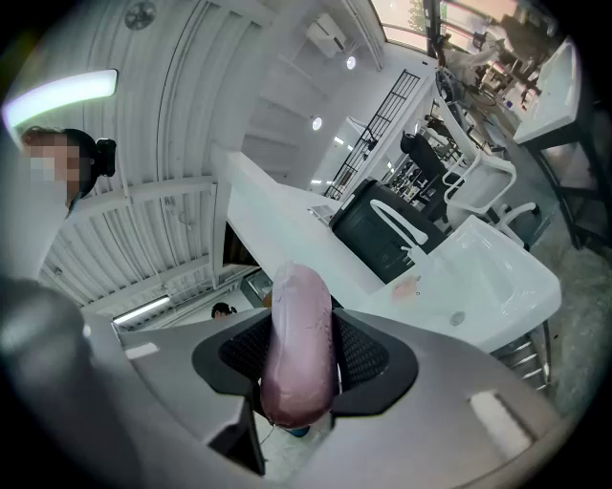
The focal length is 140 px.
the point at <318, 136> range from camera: 544.4 centimetres
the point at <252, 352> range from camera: 7.0 centimetres
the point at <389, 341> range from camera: 5.3 centimetres
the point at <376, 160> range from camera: 481.6 centimetres
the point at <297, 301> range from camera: 9.1 centimetres
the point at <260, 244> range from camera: 173.5 centimetres
